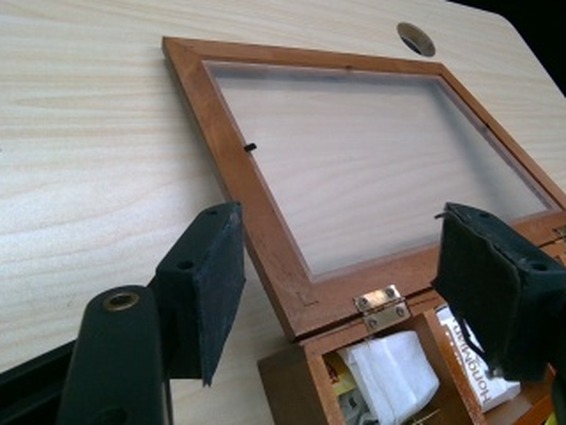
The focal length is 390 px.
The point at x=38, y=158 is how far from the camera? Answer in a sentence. The point at x=38, y=158 lies at roughly 0.188 metres from the camera.
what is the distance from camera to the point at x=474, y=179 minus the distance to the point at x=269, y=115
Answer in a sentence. Along the optical axis, the point at x=474, y=179 lies beyond the point at x=269, y=115 by 0.059 metres.
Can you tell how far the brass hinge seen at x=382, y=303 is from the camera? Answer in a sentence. The camera sees the brass hinge seen at x=382, y=303 at a depth of 0.162 metres.
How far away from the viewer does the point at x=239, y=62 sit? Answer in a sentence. The point at x=239, y=62 is at a depth of 0.261 metres.
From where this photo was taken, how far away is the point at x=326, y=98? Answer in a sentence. Looking through the camera, the point at x=326, y=98 is about 0.290 metres away.
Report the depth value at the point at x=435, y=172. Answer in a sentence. From where the picture was taken, the point at x=435, y=172 is about 0.300 metres away.
